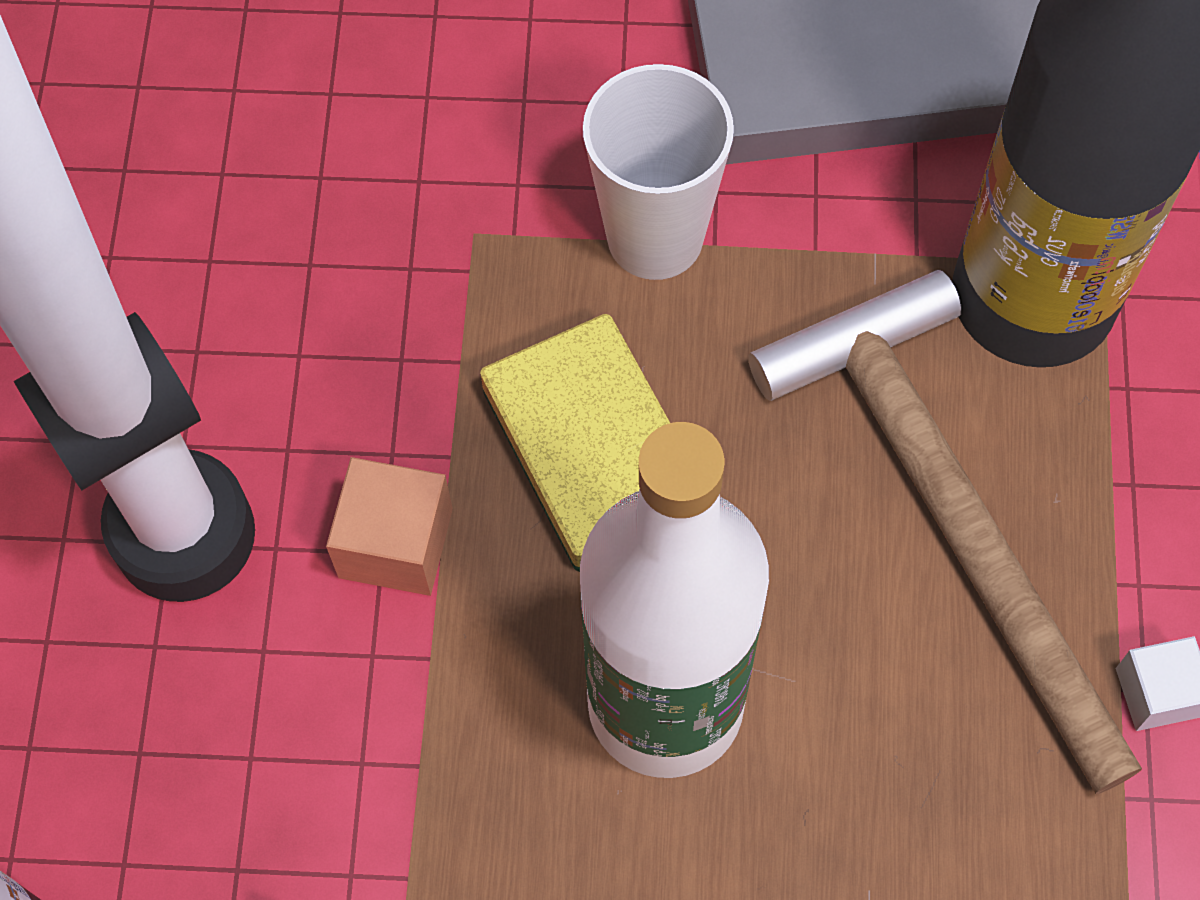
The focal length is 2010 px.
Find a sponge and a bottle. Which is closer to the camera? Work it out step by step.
Sponge: pixel (575, 423), depth ~ 101.0 cm
Bottle: pixel (671, 610), depth ~ 77.3 cm
Comparison: 77.3 < 101.0
Closer to the camera: bottle
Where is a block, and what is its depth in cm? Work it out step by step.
Pixel: (390, 526)
Edges: (378, 585), (401, 466)
Span in the image = sqrt((401 - 378)**2 + (585 - 466)**2) = 121 px
Actual span ~ 6.2 cm
Distance = focal length * actual span / span in the image = 2010 * 6.2 / 121 = 103.0 cm
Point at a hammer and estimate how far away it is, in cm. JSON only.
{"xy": [952, 499], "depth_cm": 99.3}
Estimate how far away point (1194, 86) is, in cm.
82.7
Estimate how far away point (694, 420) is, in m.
1.038
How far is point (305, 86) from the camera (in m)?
1.122
